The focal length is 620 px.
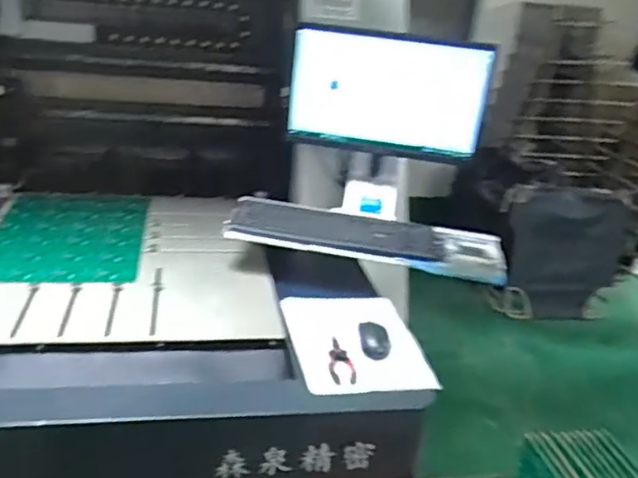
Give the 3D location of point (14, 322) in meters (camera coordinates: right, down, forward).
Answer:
(-0.540, 0.148, 1.080)

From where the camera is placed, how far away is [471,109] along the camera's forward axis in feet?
4.47

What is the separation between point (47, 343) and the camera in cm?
104.7

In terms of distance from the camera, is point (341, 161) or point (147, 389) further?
point (341, 161)

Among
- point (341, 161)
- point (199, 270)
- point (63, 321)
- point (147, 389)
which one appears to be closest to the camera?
point (147, 389)

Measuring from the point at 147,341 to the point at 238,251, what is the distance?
0.41m

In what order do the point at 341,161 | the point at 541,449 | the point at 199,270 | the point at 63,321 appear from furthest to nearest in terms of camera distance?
the point at 341,161 → the point at 199,270 → the point at 63,321 → the point at 541,449

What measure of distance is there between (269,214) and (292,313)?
273mm

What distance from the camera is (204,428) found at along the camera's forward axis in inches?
39.08

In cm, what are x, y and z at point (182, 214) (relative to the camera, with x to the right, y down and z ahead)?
(-37.3, -6.7, 167.7)

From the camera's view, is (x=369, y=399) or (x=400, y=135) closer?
(x=369, y=399)

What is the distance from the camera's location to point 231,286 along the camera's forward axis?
1302 mm

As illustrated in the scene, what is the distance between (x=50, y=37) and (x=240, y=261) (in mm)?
997

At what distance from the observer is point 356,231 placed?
54.96 inches

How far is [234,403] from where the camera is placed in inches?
39.52

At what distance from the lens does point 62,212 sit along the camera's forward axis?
1592mm

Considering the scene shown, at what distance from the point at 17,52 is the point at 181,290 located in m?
1.04

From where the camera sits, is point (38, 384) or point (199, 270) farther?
point (199, 270)

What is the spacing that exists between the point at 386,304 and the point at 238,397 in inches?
16.15

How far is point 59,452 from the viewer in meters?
0.96

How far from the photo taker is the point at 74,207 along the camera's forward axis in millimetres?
1637

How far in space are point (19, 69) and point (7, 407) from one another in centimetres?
126.0

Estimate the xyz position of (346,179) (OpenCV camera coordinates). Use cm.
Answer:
(6.9, -15.2, 157.3)
